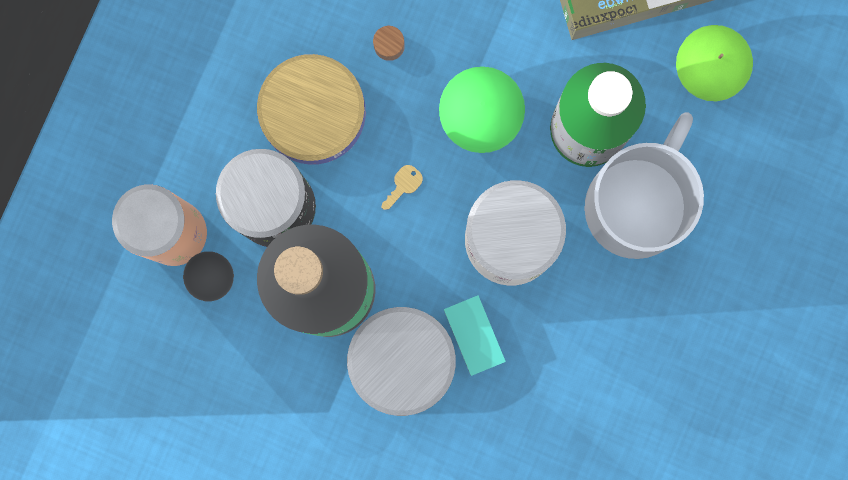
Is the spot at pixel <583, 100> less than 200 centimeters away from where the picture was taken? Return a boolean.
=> True
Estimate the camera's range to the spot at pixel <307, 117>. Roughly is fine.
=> Approx. 141 centimeters
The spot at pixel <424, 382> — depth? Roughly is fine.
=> Approx. 140 centimeters
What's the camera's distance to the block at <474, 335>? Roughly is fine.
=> Approx. 141 centimeters
